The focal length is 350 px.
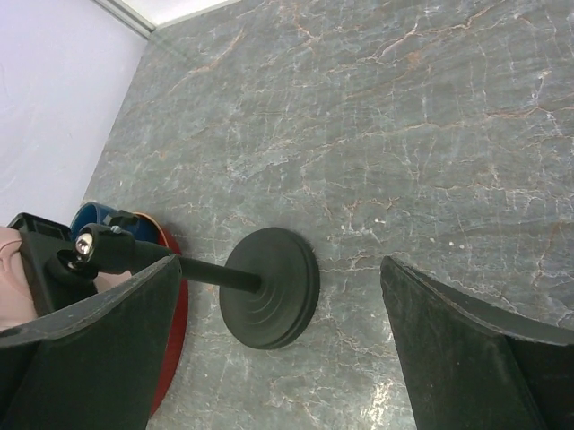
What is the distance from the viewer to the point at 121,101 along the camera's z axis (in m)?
0.769

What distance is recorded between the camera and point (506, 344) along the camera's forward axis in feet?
0.219

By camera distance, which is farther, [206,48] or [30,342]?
[206,48]

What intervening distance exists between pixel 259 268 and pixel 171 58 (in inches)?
19.33

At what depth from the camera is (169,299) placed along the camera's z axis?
134 mm

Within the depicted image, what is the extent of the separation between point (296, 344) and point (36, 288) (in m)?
0.195

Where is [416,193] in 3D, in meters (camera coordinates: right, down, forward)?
(0.102, -0.018, 0.271)

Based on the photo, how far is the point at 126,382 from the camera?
0.321 ft

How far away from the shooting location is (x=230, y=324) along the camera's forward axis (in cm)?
33.2

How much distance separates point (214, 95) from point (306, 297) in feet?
1.118

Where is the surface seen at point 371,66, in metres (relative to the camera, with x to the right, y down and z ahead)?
(0.083, -0.144, 0.336)

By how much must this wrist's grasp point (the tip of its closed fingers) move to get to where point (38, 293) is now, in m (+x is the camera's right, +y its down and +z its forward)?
(-0.130, 0.021, 0.037)

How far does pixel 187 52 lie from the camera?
0.603m

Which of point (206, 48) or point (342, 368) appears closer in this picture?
point (342, 368)

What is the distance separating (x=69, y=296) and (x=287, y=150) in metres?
0.248

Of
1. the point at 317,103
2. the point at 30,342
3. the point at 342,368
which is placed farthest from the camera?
the point at 317,103

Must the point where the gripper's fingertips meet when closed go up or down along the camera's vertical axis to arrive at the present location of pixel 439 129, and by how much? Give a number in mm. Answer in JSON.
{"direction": "up", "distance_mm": 89}

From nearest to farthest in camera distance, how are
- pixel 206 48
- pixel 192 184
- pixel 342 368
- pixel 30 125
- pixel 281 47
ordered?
pixel 342 368
pixel 281 47
pixel 192 184
pixel 206 48
pixel 30 125

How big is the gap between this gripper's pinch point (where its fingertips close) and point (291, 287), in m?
0.159

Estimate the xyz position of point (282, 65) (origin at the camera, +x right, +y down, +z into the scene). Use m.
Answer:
(-0.004, -0.182, 0.424)

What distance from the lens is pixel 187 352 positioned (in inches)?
14.97

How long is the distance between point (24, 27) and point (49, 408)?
830 mm

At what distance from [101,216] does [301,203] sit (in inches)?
9.77

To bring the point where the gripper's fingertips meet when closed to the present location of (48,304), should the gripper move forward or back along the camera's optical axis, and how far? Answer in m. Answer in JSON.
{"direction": "forward", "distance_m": 0.031}

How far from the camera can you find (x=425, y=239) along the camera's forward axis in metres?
0.257

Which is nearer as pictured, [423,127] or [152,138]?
[423,127]

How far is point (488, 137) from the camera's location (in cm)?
24.9
